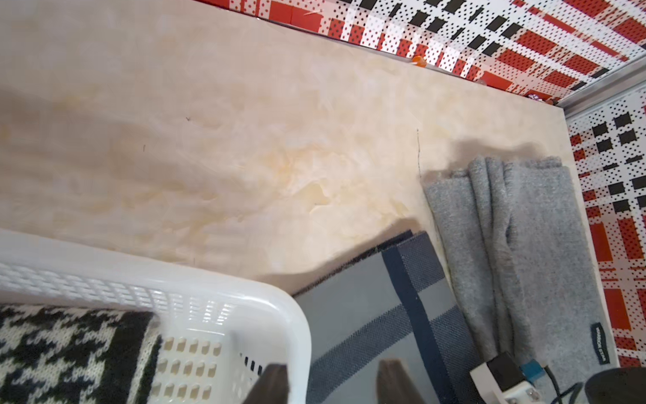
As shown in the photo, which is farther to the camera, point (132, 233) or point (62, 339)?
point (132, 233)

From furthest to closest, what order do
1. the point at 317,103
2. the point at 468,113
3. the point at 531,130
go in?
the point at 531,130
the point at 468,113
the point at 317,103

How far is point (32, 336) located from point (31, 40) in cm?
23.7

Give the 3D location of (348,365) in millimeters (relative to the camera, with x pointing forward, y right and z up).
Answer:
(283, 26, -154)

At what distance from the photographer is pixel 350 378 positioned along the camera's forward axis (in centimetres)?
28.2

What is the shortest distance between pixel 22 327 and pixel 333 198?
0.260 m

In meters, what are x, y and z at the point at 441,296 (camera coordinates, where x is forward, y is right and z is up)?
(0.329, 0.139, -0.104)

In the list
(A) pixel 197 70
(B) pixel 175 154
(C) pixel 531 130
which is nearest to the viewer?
(B) pixel 175 154

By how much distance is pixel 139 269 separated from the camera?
160 mm

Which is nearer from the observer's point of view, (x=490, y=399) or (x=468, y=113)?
(x=490, y=399)

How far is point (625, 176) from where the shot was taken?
51.7 centimetres

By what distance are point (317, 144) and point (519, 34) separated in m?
0.356

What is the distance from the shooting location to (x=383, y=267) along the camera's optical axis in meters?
0.312

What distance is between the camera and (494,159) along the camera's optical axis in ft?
1.275

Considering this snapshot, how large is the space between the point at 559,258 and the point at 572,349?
10.7 cm

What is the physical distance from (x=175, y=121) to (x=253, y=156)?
3.10 inches

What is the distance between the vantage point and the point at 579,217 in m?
0.415

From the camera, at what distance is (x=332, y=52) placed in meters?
0.382

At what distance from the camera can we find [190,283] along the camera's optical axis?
16.7 cm

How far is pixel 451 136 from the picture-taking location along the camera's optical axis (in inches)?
16.70

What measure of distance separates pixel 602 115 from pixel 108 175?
79.8 centimetres

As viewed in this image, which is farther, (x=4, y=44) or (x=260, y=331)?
(x=4, y=44)

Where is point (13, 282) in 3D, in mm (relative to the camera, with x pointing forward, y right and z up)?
(164, -175, -43)
